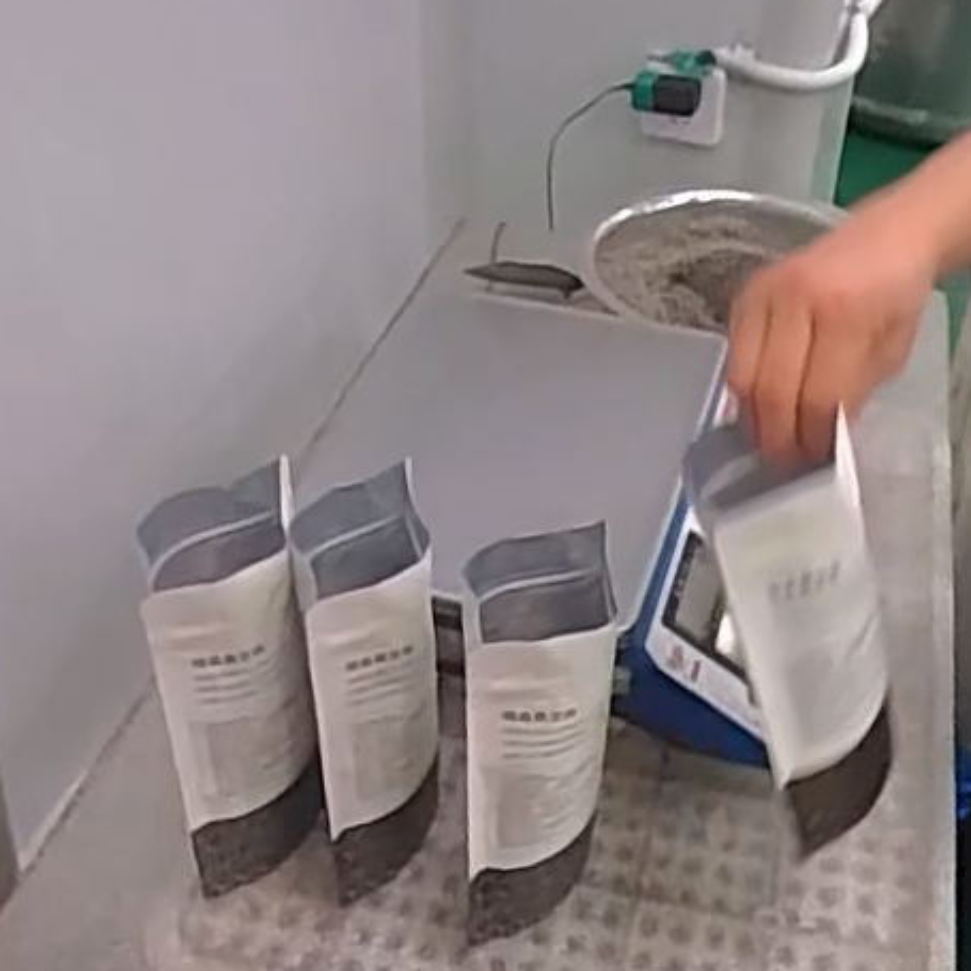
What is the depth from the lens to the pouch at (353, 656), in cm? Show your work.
Edges: (344, 485), (394, 878)
Real span across the line of sight ≈ 20.0 cm
Apparent span = √((394 − 344)² + (878 − 485)²) = 396 px
Focal length ≈ 1310 px
Depth = focal length × real span ÷ apparent span = 1310 × 20.0 ÷ 396 = 66.2 cm
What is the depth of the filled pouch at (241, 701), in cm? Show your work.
Edges: (208, 486), (246, 884)
Real span across the line of sight ≈ 20.2 cm
Apparent span = √((246 − 208)² + (884 − 486)²) = 400 px
Depth = focal length × real span ÷ apparent span = 1310 × 20.2 ÷ 400 = 66.2 cm
